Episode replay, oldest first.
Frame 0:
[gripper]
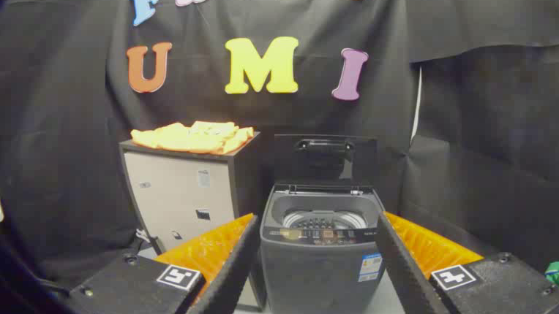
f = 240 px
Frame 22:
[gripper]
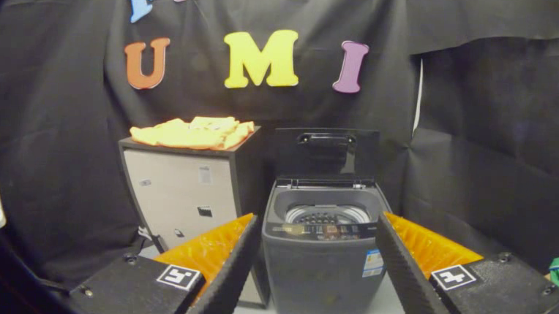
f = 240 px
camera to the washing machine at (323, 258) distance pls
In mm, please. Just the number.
532
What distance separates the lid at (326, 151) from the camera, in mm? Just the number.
776
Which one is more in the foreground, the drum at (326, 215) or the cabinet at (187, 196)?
cabinet
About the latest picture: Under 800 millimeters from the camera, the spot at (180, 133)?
Yes.
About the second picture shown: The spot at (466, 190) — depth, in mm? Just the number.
689
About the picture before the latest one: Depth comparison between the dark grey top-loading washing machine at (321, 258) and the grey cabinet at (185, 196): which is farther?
grey cabinet
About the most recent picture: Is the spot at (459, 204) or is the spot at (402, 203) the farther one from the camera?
spot at (402, 203)
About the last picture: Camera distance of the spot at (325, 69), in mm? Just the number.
1039
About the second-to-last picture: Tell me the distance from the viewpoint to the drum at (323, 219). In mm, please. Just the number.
791
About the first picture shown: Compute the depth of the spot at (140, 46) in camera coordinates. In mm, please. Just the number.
1022
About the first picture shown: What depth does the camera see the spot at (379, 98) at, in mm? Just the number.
1056
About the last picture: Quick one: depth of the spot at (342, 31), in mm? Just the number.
961
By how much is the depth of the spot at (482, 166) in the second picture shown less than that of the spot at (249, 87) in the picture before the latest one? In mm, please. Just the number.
487
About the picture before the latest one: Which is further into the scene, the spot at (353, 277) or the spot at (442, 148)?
spot at (442, 148)
